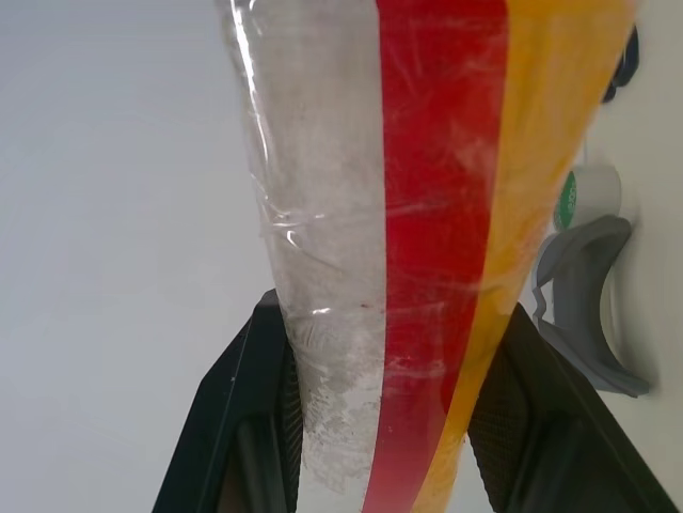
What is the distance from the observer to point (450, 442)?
0.255 feet

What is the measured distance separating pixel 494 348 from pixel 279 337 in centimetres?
3.5

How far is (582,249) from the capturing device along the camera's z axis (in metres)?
0.406

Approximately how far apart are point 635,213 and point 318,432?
44.7 cm

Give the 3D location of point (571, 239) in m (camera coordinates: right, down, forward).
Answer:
(0.220, -0.019, 0.400)

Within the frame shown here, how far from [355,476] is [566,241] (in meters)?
0.387

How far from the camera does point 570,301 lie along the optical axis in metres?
0.413

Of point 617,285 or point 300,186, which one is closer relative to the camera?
point 300,186

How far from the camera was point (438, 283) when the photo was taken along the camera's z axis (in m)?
0.060

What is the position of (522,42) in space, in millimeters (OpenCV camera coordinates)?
(29, -35, 67)

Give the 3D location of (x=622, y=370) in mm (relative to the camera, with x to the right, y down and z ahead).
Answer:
(249, 98, 369)

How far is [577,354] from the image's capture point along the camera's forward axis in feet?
1.229

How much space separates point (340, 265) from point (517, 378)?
0.030 metres

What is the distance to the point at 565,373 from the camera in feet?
0.204

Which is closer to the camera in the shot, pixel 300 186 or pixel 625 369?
pixel 300 186

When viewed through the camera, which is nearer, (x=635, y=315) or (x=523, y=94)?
(x=523, y=94)

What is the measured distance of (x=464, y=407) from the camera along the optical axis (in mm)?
72

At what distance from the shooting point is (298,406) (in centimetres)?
7.4

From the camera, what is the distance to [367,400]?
7.1 cm

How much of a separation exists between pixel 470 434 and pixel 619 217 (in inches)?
17.67

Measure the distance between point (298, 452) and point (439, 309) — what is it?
0.125ft
